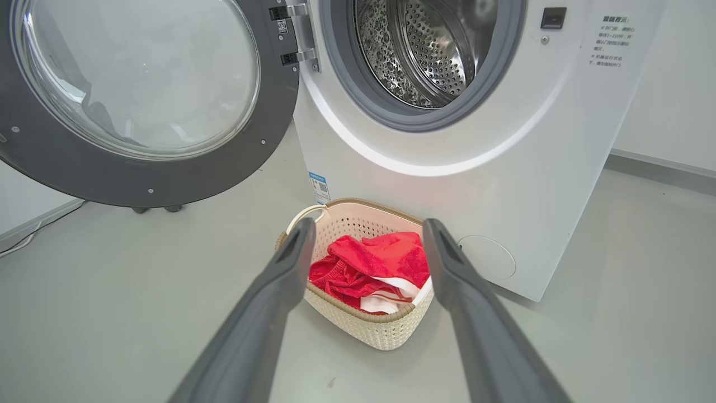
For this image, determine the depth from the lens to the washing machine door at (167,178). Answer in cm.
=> 43.8 cm
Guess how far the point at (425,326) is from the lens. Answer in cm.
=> 49.8 cm
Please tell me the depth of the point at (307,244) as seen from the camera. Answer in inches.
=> 3.9 in
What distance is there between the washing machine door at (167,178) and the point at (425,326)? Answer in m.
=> 0.509 m
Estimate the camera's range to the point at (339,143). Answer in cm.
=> 57.7 cm
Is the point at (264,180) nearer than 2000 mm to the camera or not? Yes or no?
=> yes
